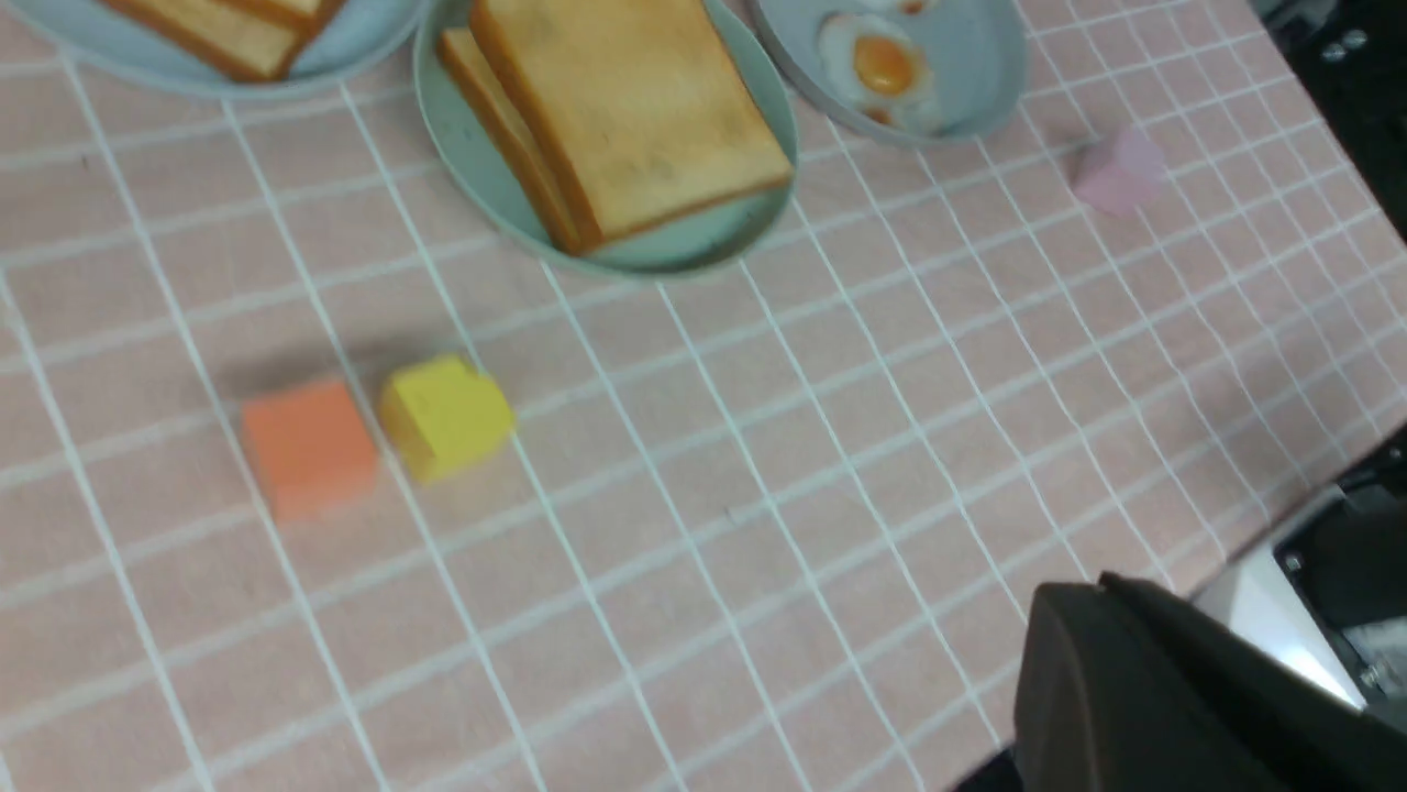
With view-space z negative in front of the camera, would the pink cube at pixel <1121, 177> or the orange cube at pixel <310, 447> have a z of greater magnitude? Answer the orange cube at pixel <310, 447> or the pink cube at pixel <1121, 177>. the pink cube
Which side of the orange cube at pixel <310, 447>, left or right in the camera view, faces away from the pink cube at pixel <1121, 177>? left
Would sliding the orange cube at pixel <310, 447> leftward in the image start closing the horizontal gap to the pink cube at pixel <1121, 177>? no
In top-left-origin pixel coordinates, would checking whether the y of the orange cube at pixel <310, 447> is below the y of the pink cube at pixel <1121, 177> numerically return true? no
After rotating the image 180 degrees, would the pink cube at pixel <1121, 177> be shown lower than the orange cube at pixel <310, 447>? yes
